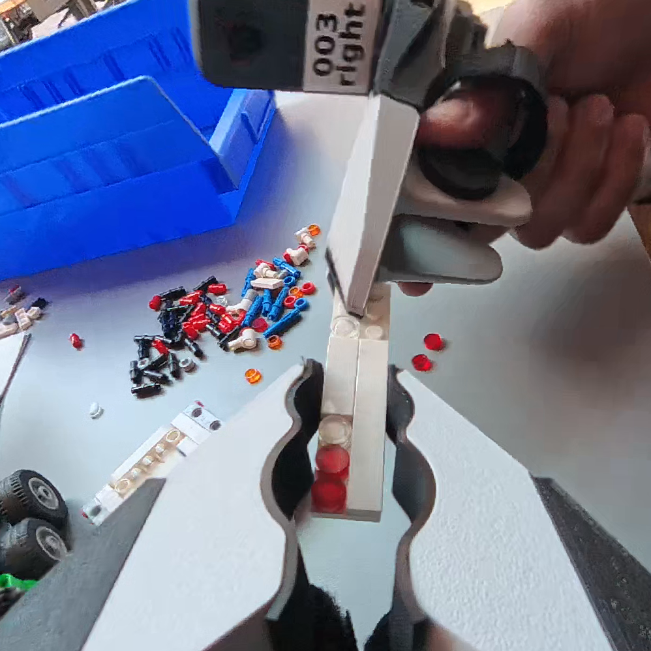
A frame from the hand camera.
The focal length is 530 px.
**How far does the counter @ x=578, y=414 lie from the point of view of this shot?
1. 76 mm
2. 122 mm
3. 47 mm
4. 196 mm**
4

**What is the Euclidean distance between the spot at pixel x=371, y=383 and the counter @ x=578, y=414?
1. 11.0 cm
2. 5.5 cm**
1

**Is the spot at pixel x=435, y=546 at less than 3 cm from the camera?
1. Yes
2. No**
2

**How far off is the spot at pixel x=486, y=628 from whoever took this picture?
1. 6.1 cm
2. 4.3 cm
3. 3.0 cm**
1

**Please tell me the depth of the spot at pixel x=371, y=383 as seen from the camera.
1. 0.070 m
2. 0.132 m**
2

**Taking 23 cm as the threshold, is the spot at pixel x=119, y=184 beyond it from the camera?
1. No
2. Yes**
2

